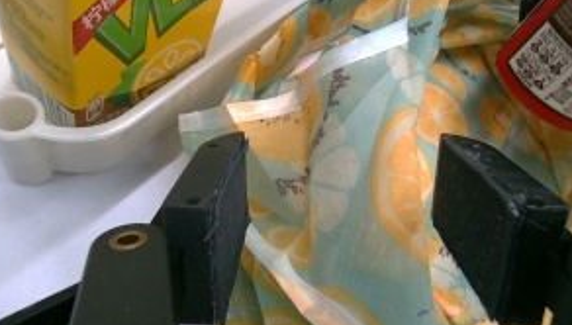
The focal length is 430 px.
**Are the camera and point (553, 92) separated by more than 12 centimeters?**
yep

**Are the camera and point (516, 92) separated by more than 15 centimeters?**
yep

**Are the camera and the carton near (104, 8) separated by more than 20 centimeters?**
nope

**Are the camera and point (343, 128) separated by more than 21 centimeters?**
nope

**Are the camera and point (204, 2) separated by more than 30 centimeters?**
nope

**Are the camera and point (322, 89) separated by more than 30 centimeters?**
nope

